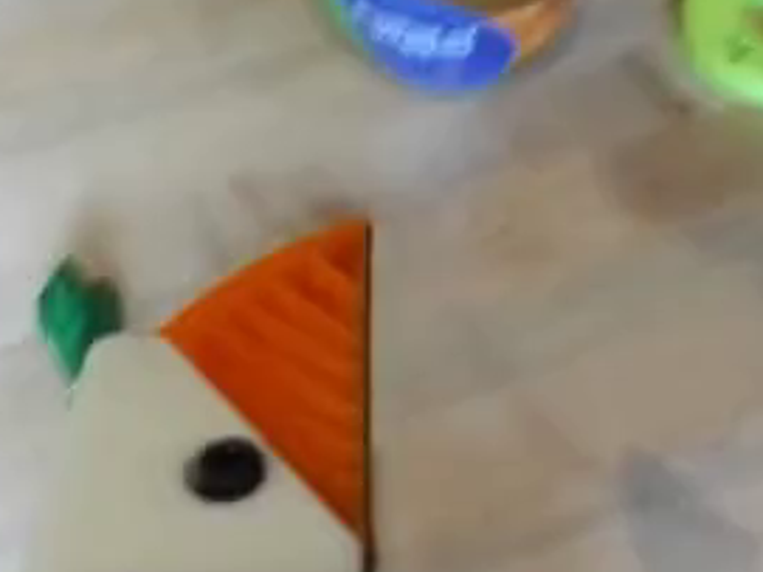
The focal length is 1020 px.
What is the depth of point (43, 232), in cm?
46.7
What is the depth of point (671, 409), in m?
0.42
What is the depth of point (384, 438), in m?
0.42
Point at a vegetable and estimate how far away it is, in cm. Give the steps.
Location: (74, 311)
Edge pixels: (47, 342), (105, 277)
Span in pixels = sqrt((105 - 47)^2 + (342 - 277)^2) = 87 px
Real span ≈ 3.7 cm
Depth = focal length * real span / span in pixels = 1020 * 3.7 / 87 = 43.4 cm
